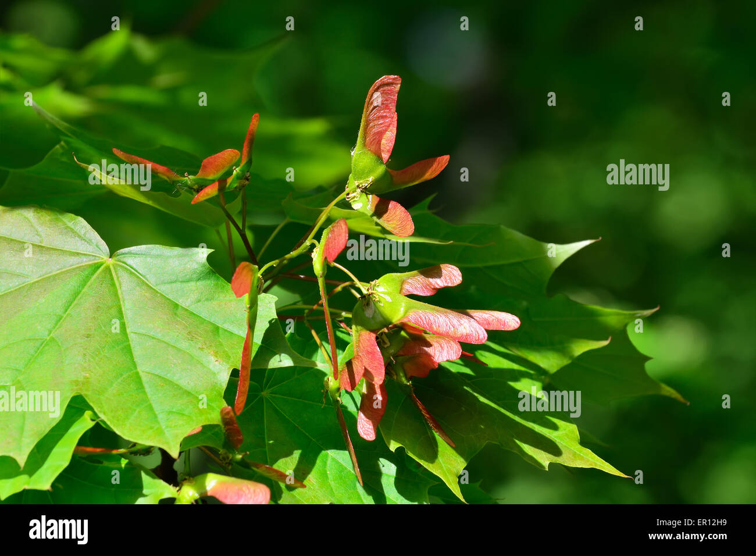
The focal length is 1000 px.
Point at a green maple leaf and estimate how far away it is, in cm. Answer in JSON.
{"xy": [319, 445], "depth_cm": 29.0}
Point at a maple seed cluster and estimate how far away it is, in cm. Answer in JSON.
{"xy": [378, 306], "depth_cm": 26.8}
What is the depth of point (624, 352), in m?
0.347
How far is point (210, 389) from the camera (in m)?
0.262
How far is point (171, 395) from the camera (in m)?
0.260
